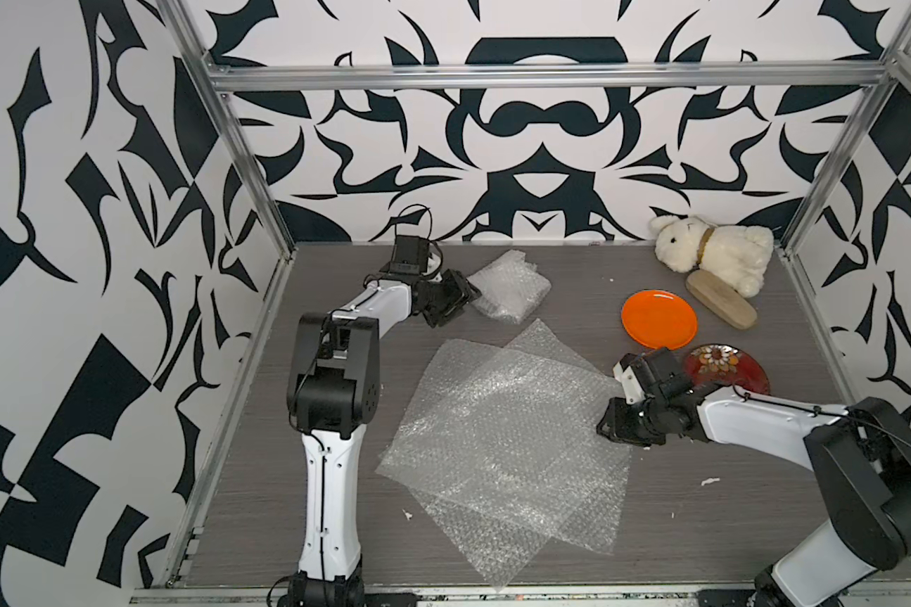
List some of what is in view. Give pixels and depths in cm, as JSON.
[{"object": "orange bubble wrapped plate", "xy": [660, 319], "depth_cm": 108.8}, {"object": "red floral dinner plate", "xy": [711, 362], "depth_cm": 103.0}, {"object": "aluminium frame rail", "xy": [645, 69], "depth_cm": 96.3}, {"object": "white plush bunny toy", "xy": [737, 255], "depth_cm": 109.3}, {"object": "tan wooden brush", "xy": [723, 300], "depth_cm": 109.2}]
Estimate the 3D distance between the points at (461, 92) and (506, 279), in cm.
37.5
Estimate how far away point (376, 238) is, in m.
1.269
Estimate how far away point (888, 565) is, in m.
0.460
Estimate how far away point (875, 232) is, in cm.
100.0
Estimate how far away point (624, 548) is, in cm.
82.0
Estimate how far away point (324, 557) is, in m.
0.645
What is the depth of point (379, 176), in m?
1.138
